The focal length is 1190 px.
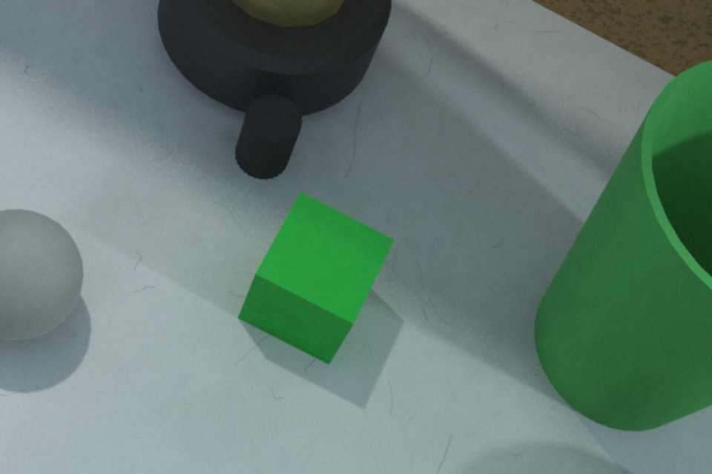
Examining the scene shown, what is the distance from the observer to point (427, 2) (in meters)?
0.48

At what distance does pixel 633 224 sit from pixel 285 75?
0.14 m

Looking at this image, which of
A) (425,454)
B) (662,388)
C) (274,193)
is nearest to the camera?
(662,388)

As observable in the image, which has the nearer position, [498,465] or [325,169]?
[498,465]

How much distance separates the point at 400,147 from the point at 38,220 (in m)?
0.14

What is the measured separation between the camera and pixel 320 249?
374 millimetres

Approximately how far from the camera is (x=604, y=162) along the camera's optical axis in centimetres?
46.3

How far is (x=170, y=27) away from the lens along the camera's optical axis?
0.42 metres

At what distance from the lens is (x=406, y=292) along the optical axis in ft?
1.36

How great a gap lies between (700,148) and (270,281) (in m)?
0.14

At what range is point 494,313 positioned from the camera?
419 mm

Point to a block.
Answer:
(315,278)

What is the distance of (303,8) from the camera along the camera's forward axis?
404 mm

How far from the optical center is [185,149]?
1.375ft

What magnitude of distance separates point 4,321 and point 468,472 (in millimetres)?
155

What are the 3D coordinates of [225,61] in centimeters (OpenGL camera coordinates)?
(-4.5, 6.0, -40.7)

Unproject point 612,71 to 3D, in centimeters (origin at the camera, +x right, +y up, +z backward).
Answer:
(10.5, 6.8, -48.6)

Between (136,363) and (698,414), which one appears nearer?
(136,363)
